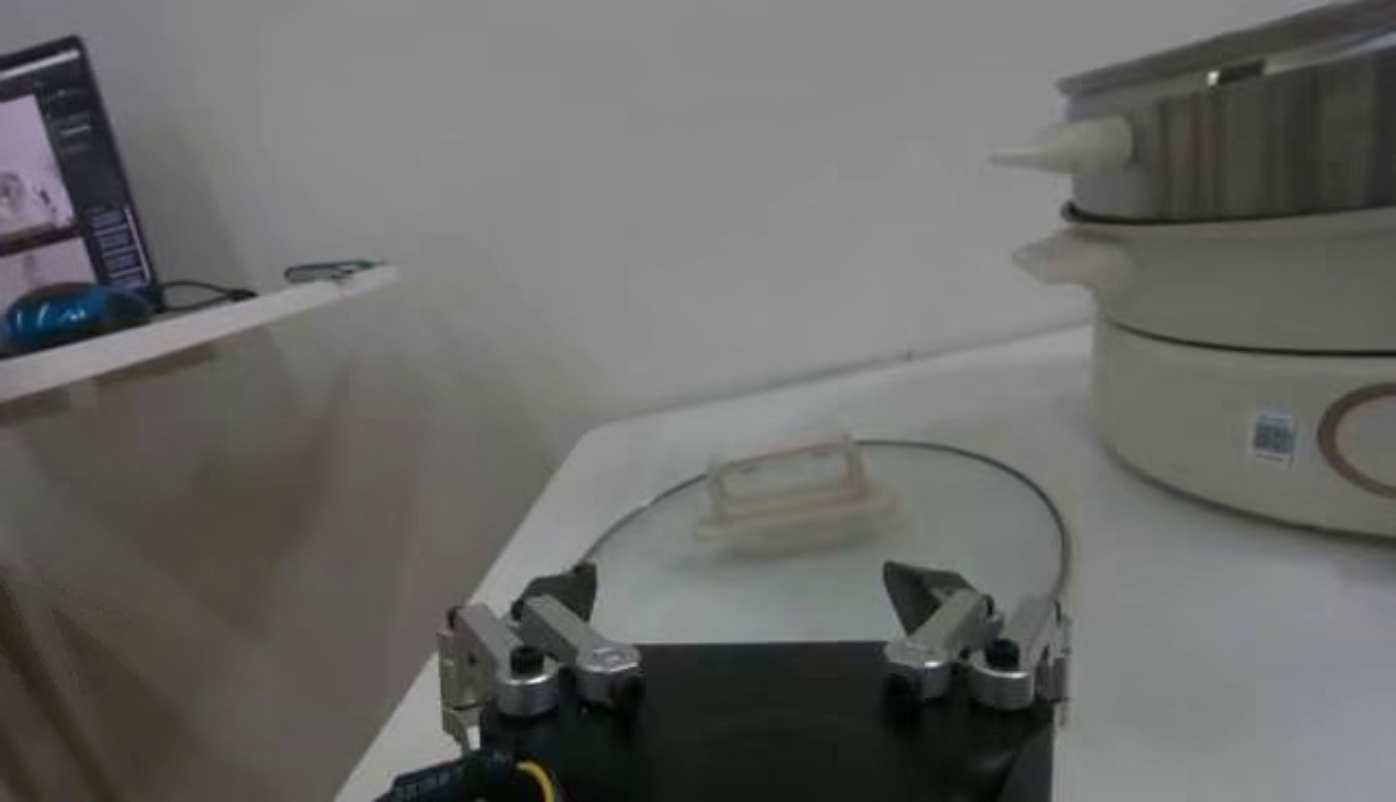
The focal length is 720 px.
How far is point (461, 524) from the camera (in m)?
0.849
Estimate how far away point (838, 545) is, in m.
0.420
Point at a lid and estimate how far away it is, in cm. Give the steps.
Pixel: (967, 521)
Opposite edges: (596, 545), (1067, 537)
Span in pixels = √((1067 − 596)² + (545 − 537)²) = 471 px
True span ≈ 29.2 cm
Depth = focal length × true span / span in pixels = 720 × 29.2 / 471 = 44.6 cm
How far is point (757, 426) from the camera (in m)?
0.642
